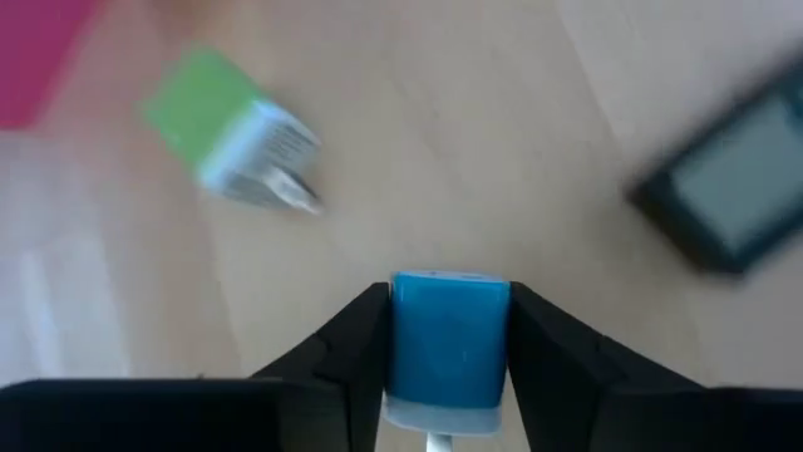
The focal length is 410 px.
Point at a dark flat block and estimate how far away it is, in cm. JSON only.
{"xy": [734, 202], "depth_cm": 10.1}
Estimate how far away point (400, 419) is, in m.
0.092
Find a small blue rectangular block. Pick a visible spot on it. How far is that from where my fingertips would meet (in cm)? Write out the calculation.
Where the fingertips would meet: at (442, 301), depth ≈ 11.0 cm
Small blue rectangular block: at (448, 345), depth ≈ 8.9 cm
Forward = object depth - fingertip depth = 8.9 - 11.0 = -2.1 cm
Right of the fingertips ≈ -0.1 cm
Down from the fingertips ≈ 0.6 cm
Total distance = sqrt(forward^2 + right^2 + down^2) = sqrt((-2.1)^2 + (-0.1)^2 + 0.6^2) = 2.2 cm
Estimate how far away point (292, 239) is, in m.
0.142
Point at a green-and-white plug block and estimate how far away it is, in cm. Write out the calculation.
Position in the image: (232, 129)
Edge pixels: (205, 187), (277, 104)
Apparent size = sqrt((277 - 205)^2 + (187 - 104)^2) = 110 px
Real size ≈ 3.1 cm
Depth = focal length * real size / apparent size = 410 * 3.1 / 110 = 11.6 cm
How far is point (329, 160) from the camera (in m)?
0.141
